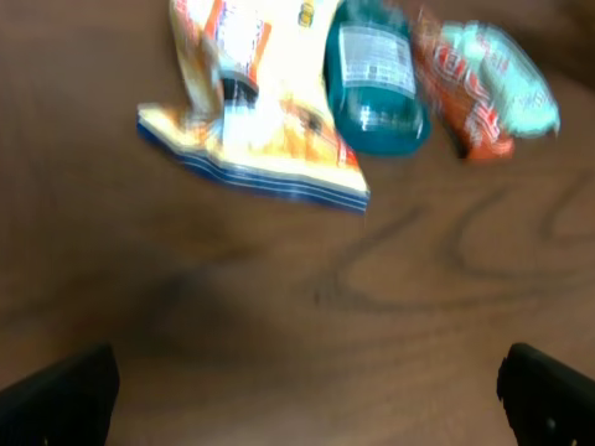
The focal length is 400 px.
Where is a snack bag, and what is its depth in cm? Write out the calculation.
Position in the image: (456, 92)
Edges: (434, 103), (477, 77)
Apparent span = √((477 - 434)² + (103 - 77)²) = 50 px
Real span ≈ 4.0 cm
Distance = focal length × real span / apparent span = 400 × 4.0 / 50 = 32.0 cm
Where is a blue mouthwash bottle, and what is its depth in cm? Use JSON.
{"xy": [379, 113], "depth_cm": 28.1}
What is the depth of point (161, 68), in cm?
28.3
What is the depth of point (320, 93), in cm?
27.7
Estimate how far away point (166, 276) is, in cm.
22.4
